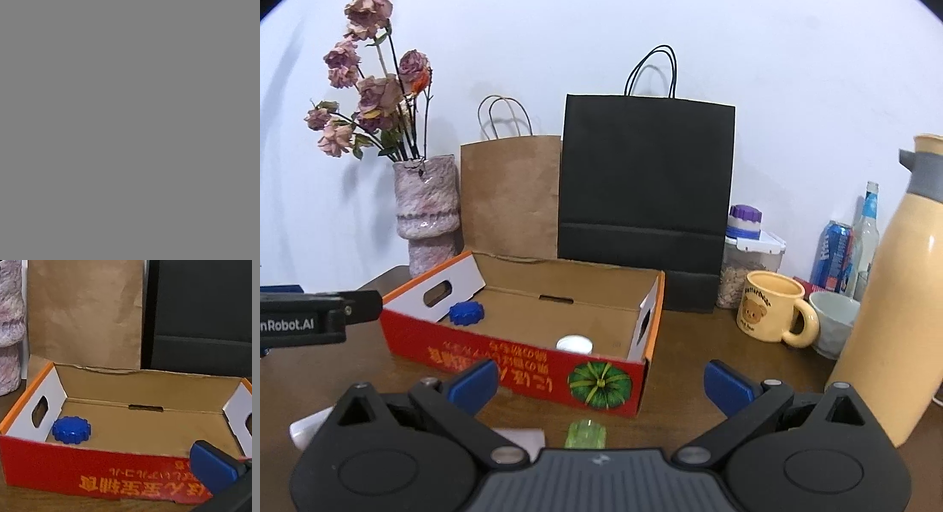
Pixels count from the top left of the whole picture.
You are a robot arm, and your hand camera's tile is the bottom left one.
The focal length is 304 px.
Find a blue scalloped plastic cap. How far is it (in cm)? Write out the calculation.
Position in the image: (72, 429)
Endpoints: (50, 430), (91, 430)
Apparent size = 91 - 50 = 41 px
Actual size: about 5.7 cm
Depth = focal length * actual size / apparent size = 304 * 5.7 / 41 = 42.3 cm
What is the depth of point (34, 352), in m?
0.567
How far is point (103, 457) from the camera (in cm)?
28.5
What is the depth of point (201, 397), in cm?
49.5
